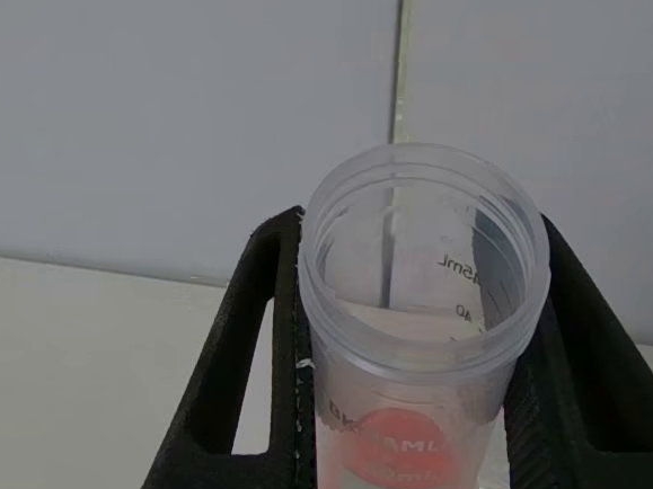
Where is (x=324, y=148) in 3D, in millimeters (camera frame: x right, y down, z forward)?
(-1, -37, 284)

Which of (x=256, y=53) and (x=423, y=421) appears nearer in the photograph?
(x=423, y=421)

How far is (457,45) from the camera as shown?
0.247 meters

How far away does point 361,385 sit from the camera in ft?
0.322

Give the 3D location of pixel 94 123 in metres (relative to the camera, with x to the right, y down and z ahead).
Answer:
(-0.093, -0.049, 0.297)

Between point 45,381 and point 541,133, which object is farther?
point 45,381

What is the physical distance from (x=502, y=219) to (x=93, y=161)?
0.239 metres

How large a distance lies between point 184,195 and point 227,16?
0.085 m

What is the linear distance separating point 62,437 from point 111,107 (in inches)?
5.03

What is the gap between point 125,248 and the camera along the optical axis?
0.339 meters

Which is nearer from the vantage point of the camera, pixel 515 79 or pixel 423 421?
pixel 423 421

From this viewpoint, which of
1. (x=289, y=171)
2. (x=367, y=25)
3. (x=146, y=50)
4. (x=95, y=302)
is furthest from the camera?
(x=95, y=302)

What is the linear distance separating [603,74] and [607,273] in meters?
0.089

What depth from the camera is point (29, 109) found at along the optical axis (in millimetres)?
299

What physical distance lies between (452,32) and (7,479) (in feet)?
0.719

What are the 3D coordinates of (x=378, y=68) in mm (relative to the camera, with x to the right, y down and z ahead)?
(18, -62, 258)

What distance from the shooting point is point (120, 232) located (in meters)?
0.334

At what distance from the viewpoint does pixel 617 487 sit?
75 millimetres

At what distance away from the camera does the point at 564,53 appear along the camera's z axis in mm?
242

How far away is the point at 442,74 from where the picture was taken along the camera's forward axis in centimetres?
25.5

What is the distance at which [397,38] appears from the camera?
250 millimetres

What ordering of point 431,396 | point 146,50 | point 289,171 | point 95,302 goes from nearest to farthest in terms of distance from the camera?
point 431,396
point 146,50
point 289,171
point 95,302

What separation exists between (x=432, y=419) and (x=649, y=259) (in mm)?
221
